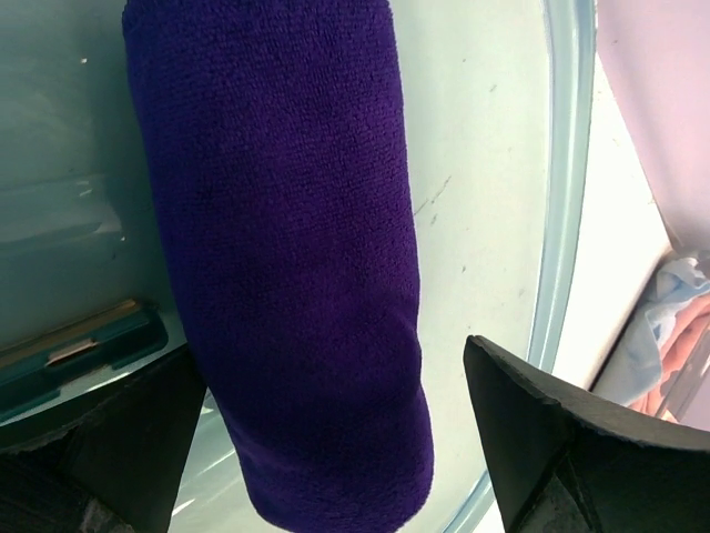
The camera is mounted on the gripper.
Prompt: Of the two, the dark purple towel seen at 288,244 and the teal tub seen at 566,167, which is closest to the camera?
[a] the dark purple towel [b] the teal tub
Response: [a]

Prompt: distance from camera to the point at 178,162?
[a] 4 inches [b] 2 inches
Response: [a]

Prompt: What's the 3D distance the teal tub seen at 566,167 to the dark purple towel seen at 288,244?
[a] 39 inches [b] 11 inches [c] 73 inches [d] 20 inches
Response: [b]

Prompt: Which of the point at 497,22 or the point at 150,203 is the shorter distance from the camera?
[a] the point at 150,203 [b] the point at 497,22
Response: [a]

